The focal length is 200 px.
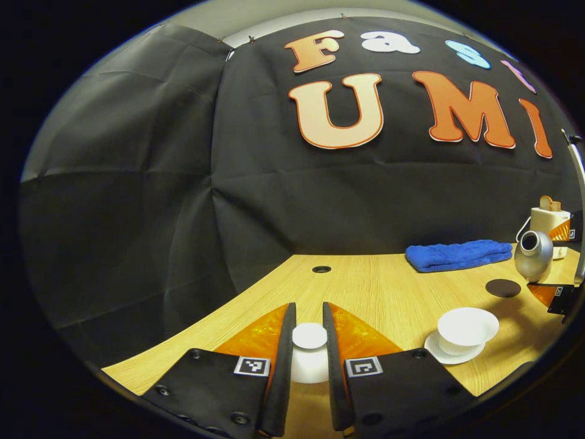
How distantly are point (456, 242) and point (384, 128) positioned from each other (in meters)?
0.486

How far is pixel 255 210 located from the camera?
2.315ft

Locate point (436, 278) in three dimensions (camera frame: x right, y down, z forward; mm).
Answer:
(352, 165, 365)

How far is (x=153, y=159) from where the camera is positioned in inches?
16.75

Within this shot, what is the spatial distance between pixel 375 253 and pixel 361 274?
0.176 m

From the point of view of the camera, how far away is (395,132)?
1.569ft

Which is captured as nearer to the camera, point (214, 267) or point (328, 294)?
point (328, 294)

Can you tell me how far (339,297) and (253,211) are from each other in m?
0.465

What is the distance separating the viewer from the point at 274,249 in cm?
74.1

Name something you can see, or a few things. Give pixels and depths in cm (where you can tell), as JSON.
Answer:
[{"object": "open white teacup", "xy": [467, 330]}, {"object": "white toaster", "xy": [549, 220]}, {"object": "white teacup lid", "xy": [309, 350], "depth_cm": 8.2}, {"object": "wooden table", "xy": [378, 292], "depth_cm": 36.8}, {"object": "dark round coaster", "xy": [503, 287]}, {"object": "folded blue towel", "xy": [457, 255], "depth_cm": 40.4}]

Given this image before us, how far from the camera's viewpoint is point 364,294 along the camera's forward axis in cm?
37.2

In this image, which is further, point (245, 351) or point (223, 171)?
point (223, 171)

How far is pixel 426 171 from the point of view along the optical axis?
0.472m

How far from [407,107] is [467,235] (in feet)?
1.672

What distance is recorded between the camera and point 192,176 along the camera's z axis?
58.2 cm

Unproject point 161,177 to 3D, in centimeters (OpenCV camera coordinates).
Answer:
(-38.5, -13.9, 46.7)

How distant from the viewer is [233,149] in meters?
0.664

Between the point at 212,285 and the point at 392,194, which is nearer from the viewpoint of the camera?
the point at 392,194
